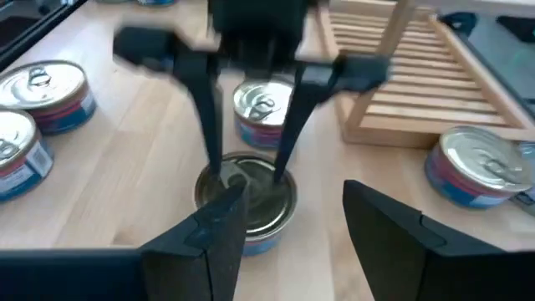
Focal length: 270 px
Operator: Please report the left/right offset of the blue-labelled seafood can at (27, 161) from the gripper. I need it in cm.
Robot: I need to move sideways to line up with the blue-labelled seafood can at (27, 161), and the move is 22.5 cm to the left.
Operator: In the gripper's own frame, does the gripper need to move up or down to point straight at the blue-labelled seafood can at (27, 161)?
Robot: To aim directly at the blue-labelled seafood can at (27, 161), the end effector must shift, in its own frame, down.
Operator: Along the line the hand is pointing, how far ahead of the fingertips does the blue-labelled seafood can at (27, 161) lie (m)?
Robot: Depth-wise, along the approach, the blue-labelled seafood can at (27, 161) lies in front of the fingers by 0.122 m.
